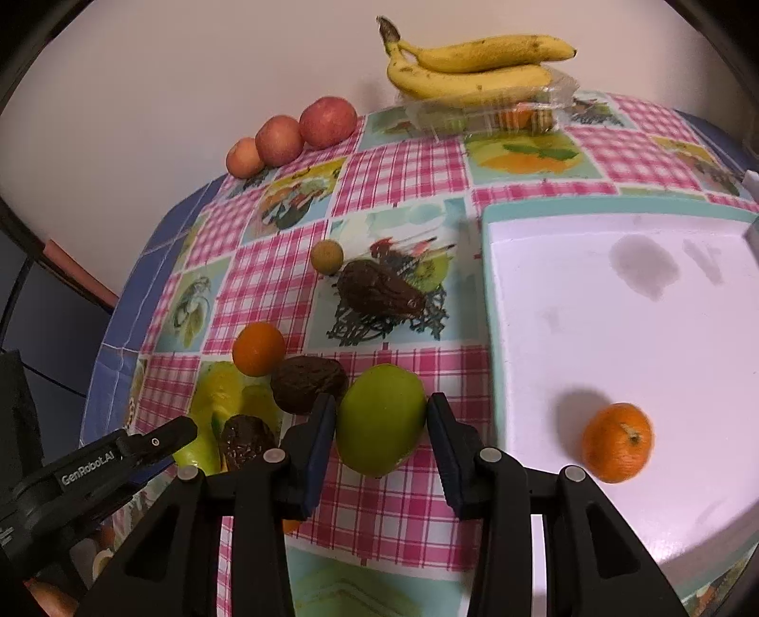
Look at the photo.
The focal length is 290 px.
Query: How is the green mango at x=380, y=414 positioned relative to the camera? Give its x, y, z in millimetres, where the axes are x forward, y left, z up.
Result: (109, -1, -34)
